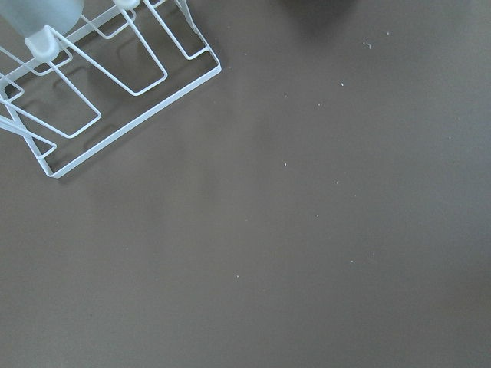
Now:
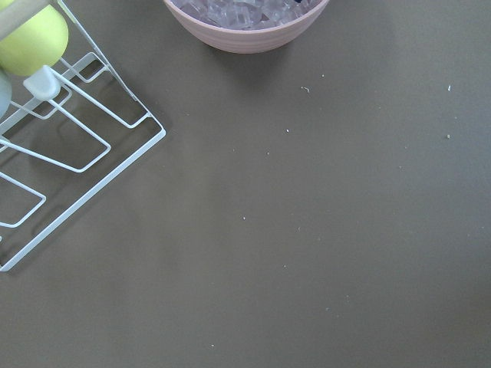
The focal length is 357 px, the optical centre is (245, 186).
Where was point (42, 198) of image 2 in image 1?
[98, 115]
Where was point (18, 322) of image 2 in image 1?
[64, 226]
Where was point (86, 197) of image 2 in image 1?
[138, 120]
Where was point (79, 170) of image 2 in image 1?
[135, 93]
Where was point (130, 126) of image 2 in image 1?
[189, 57]
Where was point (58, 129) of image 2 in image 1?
[118, 51]
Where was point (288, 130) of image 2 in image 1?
[342, 84]
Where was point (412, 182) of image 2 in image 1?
[458, 155]
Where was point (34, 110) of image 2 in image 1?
[99, 27]
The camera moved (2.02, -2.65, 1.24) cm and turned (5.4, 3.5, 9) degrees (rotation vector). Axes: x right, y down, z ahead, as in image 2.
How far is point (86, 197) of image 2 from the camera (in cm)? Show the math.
In image 1: (138, 120)
Lens distortion: small
Corrected for the turn = (138, 120) rotated by (-5.4, -3.5, -9) degrees = (109, 173)
Parallax in y = 173 − 197 = -24 px
Pixels from centre = 173 − 186 = -13 px
Depth = (focal length × move down − pixels from centre × move ahead) ÷ parallax = (357 × (-2.65) − (-13) × 1.24) ÷ (-24) = (-946.05 − (-16.12)) ÷ (-24) = -929.93 ÷ (-24) = 38.7 cm
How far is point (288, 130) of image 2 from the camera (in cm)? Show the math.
In image 1: (342, 84)
Lens distortion: small
Corrected for the turn = (342, 84) rotated by (-5.4, -3.5, -9) degrees = (303, 109)
Parallax in y = 109 − 130 = -21 px
Pixels from centre = 109 − 186 = -77 px
Depth = (focal length × move down − pixels from centre × move ahead) ÷ parallax = (357 × (-2.65) − (-77) × 1.24) ÷ (-21) = (-946.05 − (-95.48)) ÷ (-21) = -850.57 ÷ (-21) = 40.5 cm
